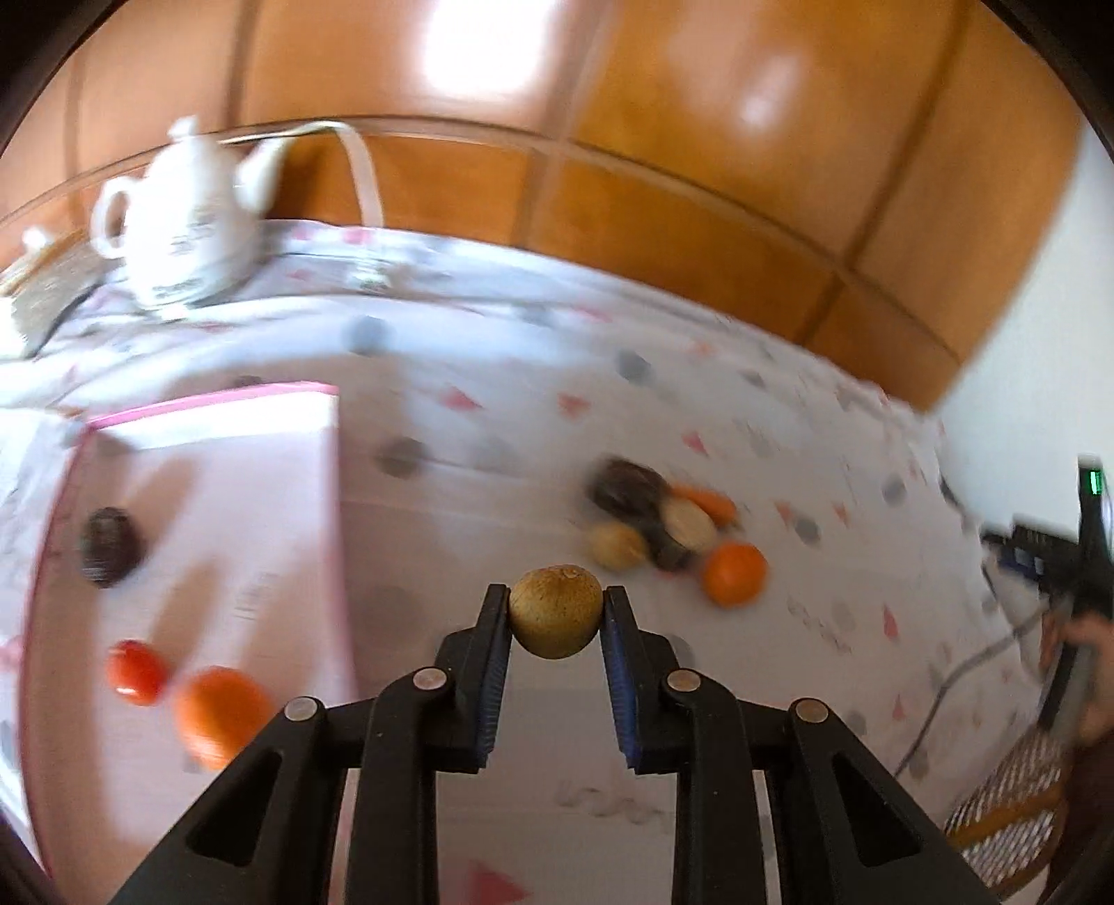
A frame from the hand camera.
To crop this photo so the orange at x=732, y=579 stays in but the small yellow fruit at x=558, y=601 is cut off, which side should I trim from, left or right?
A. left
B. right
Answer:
A
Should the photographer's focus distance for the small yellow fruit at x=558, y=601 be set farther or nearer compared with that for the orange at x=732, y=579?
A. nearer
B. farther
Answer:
A
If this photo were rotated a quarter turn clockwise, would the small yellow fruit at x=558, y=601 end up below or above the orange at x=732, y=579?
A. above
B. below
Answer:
A
